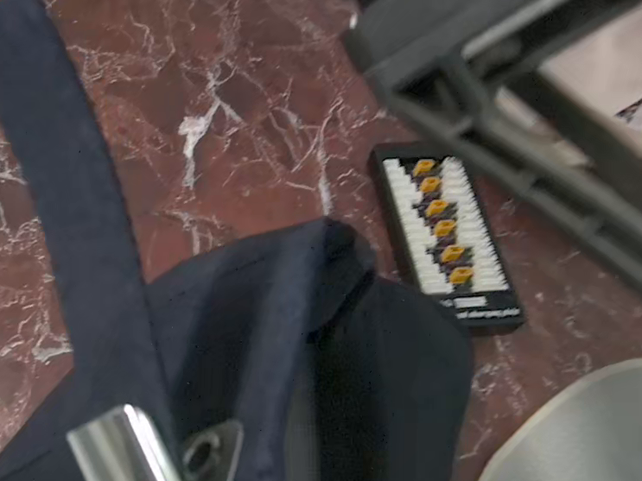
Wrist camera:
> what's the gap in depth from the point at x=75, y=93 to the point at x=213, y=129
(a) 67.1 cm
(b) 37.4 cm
b
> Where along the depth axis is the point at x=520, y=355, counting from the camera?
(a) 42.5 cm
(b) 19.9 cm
a
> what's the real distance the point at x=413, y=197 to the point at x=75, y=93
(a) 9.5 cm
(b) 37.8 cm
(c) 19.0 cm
b
